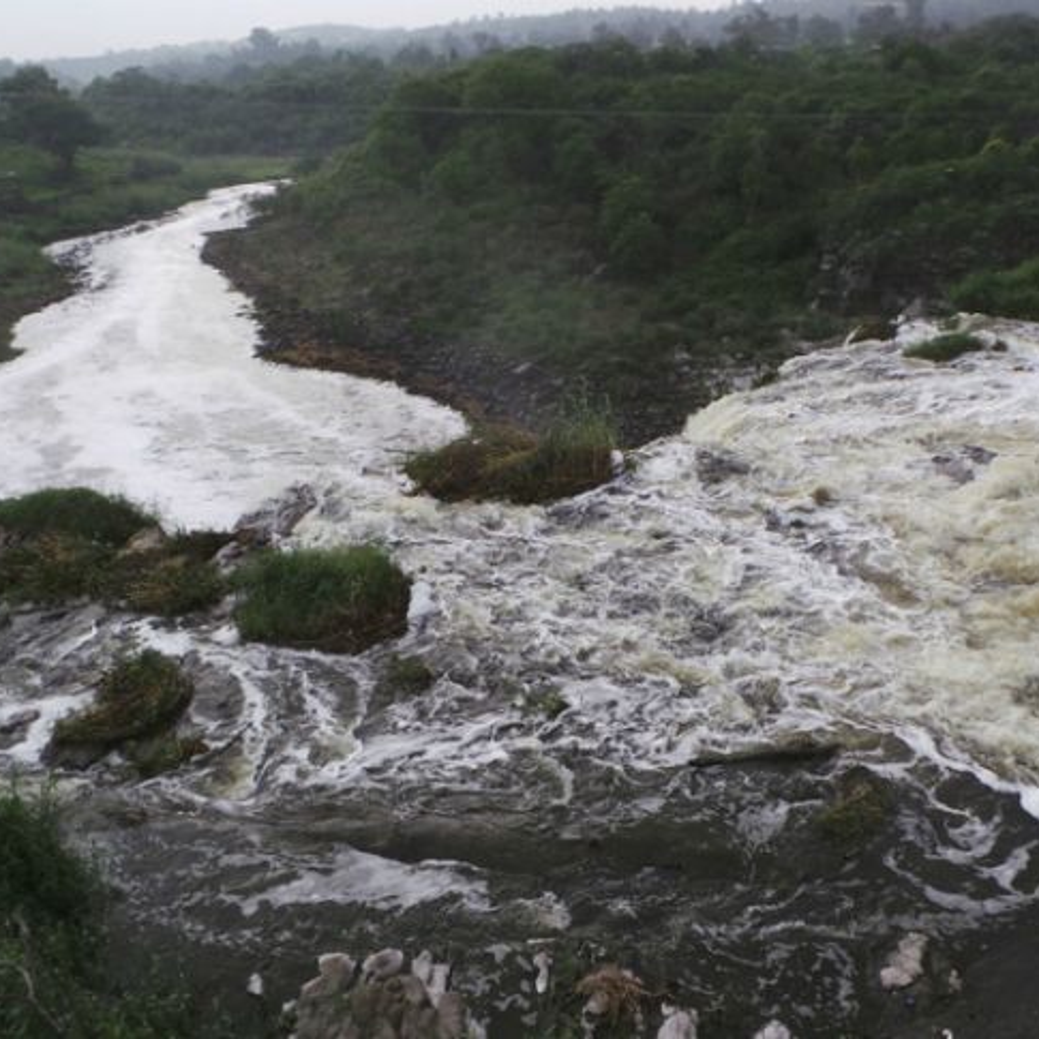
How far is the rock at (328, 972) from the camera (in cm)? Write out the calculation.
Edges: (299, 997), (356, 962)
True size ≈ 40.4 cm
Size in pixels = √((356 − 299)² + (997 − 962)²) = 67 px
Focal length ≈ 960 px
Depth = focal length × true size / size in pixels = 960 × 40.4 / 67 = 578.9 cm
